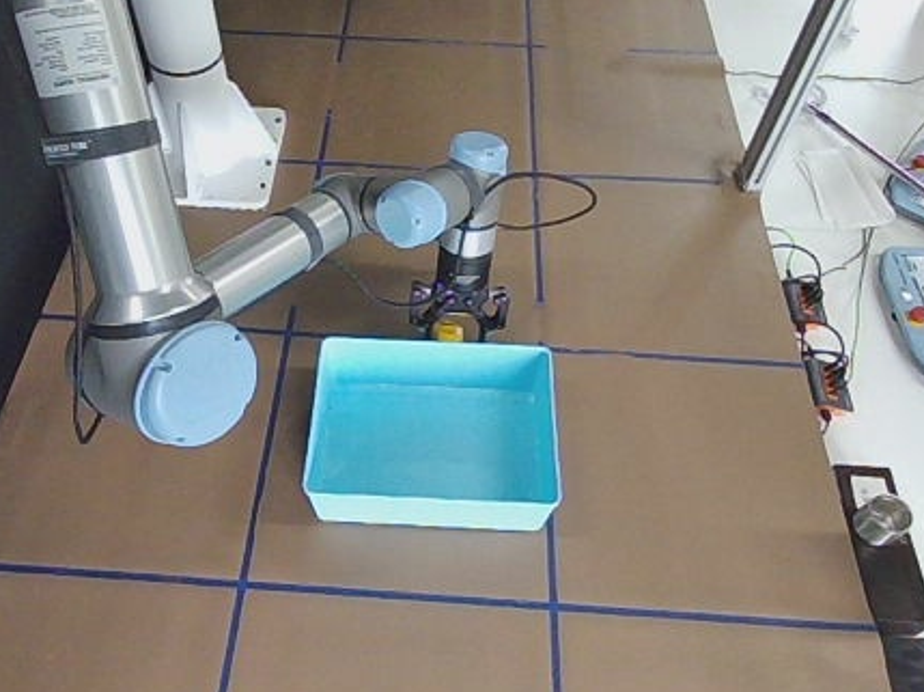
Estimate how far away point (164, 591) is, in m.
1.019
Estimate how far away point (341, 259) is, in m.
1.334
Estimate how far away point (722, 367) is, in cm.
121.9
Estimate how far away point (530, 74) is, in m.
1.642
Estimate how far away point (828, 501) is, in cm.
109.0
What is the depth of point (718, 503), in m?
1.088
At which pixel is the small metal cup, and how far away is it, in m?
(879, 520), 1.082 m
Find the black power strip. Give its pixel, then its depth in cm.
(830, 393), 127.7 cm
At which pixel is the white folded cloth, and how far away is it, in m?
(834, 186), 1.589 m
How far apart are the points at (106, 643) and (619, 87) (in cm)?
137.7
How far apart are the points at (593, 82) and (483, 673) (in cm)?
119.2
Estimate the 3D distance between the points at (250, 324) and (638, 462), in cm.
62.3
